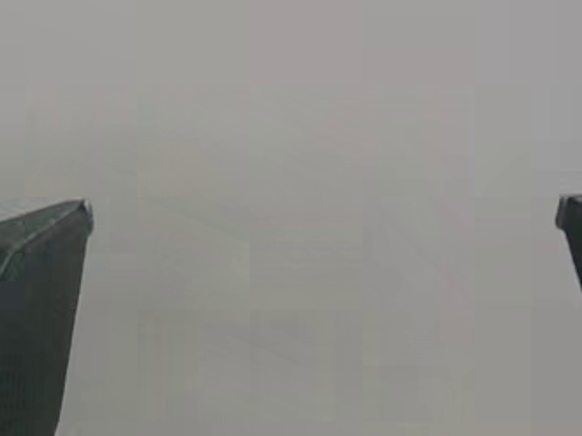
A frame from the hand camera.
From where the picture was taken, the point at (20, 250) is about 3 inches away.
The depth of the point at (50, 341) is 3 inches.
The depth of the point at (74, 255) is 4 inches.
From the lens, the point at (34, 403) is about 3 inches away.
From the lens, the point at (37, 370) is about 3 inches away.
